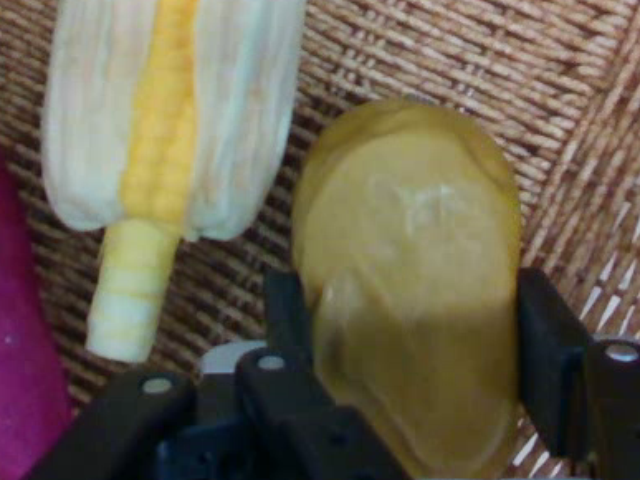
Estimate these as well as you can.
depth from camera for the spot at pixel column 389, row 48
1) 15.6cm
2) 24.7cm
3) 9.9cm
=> 2
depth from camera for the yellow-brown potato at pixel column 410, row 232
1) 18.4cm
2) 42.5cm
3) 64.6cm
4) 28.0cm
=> 1
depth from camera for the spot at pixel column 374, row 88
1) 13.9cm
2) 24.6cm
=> 2
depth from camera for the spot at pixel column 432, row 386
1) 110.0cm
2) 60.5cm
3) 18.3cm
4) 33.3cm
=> 3
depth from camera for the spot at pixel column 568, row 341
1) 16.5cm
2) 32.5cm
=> 1
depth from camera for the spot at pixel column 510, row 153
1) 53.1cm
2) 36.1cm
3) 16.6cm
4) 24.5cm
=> 4
